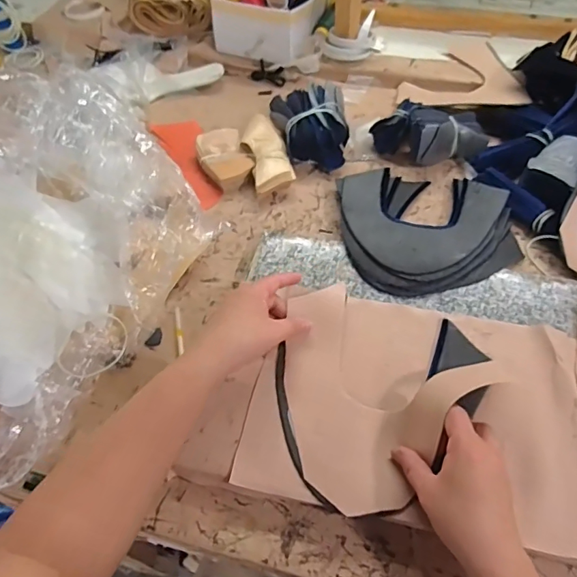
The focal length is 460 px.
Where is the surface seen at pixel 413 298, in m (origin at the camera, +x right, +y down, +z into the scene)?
(0.146, 0.011, 0.528)

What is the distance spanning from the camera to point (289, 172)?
0.648m

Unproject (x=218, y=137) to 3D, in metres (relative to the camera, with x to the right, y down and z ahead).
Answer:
(-0.104, -0.230, 0.702)

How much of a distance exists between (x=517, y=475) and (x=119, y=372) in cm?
40.7

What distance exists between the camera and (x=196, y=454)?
1.432ft

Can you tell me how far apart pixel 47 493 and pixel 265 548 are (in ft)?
0.593

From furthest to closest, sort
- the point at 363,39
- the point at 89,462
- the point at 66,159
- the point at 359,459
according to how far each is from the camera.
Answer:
the point at 363,39
the point at 66,159
the point at 359,459
the point at 89,462

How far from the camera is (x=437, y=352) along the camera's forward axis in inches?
18.95

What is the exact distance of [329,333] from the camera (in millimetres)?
491

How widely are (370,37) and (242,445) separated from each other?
73.8 centimetres

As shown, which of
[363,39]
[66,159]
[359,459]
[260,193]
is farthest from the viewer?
[363,39]

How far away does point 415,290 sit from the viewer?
526 millimetres

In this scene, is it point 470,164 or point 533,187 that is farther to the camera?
point 470,164

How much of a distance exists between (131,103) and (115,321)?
398 mm

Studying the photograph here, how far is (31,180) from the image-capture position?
1.827ft

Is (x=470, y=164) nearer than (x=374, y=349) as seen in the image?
No

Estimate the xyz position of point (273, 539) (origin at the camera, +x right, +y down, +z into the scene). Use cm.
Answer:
(-1.1, 21.7, 41.4)

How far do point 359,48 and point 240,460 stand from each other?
0.716 metres

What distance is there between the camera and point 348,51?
80.5 cm

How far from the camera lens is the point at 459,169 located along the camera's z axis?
0.671 metres

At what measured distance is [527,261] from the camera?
571 millimetres

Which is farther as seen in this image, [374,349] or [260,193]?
[260,193]

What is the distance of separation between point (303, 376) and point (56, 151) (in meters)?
0.388
